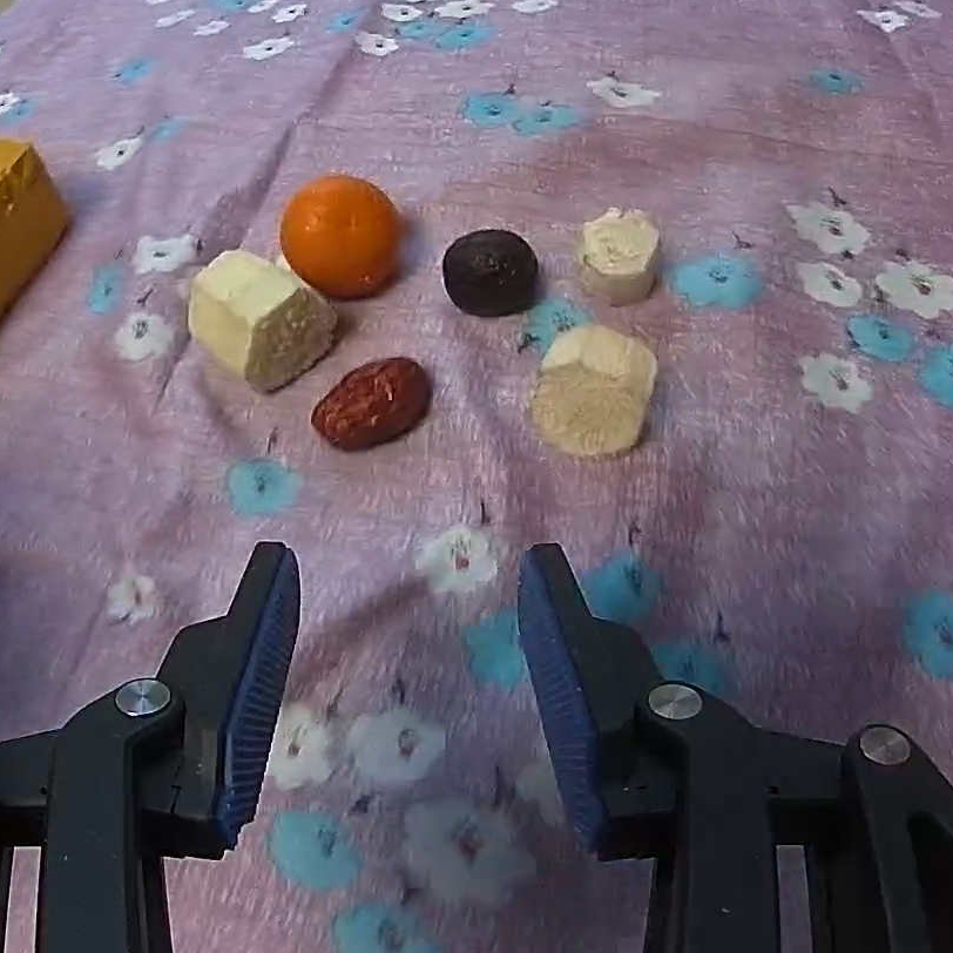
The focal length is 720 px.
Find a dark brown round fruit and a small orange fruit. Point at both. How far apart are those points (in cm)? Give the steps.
Dark brown round fruit: pixel (493, 274), depth ≈ 18.7 cm
Small orange fruit: pixel (343, 230), depth ≈ 19.5 cm
Difference in the image plane ≈ 4.2 cm
Depth difference = 19.5 - 18.7 = 0.8 cm
Distance = √(difference in the image plane² + depth difference²) = √(4.2² + 0.8²) = 4.3 cm
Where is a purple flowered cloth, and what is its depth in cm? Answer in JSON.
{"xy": [935, 480], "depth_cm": 14.0}
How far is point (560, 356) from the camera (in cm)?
15.8
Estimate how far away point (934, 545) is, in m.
0.132
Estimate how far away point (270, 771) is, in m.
0.139
